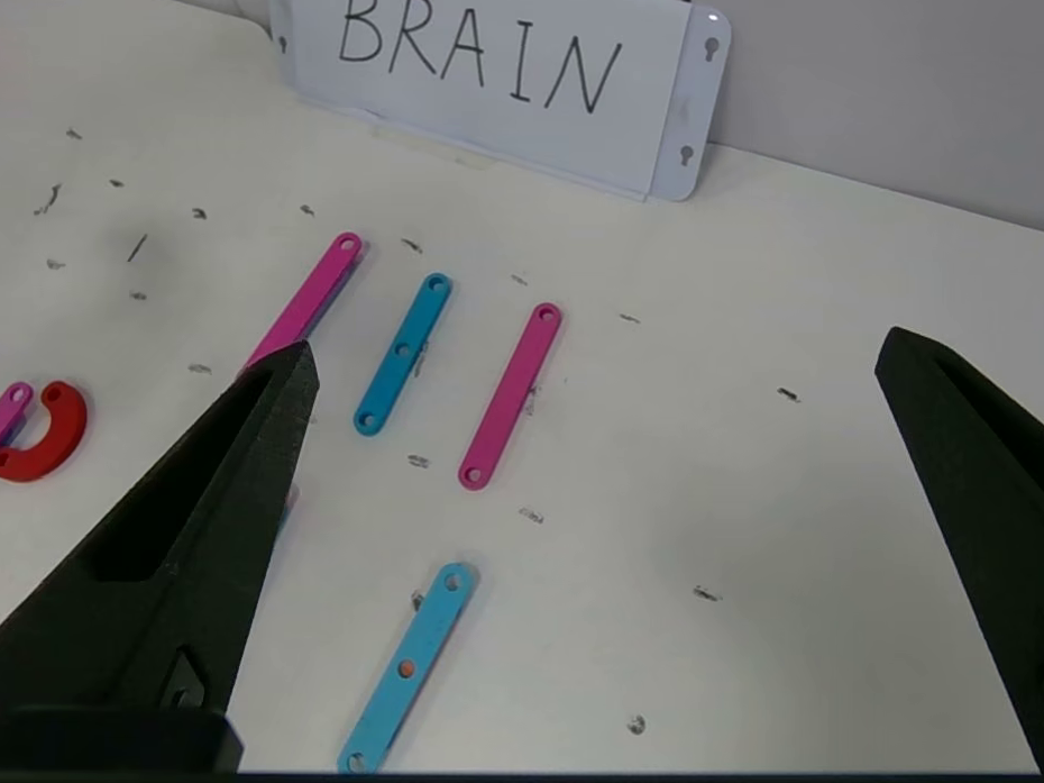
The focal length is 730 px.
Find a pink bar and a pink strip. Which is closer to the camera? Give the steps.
Pink bar: at (318, 290), depth: about 48.8 cm
Pink strip: at (503, 413), depth: about 44.0 cm
Comparison: 44.0 < 48.8
Closer: pink strip
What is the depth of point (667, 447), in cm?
42.7
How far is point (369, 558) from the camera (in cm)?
42.0
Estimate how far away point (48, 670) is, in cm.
7.1
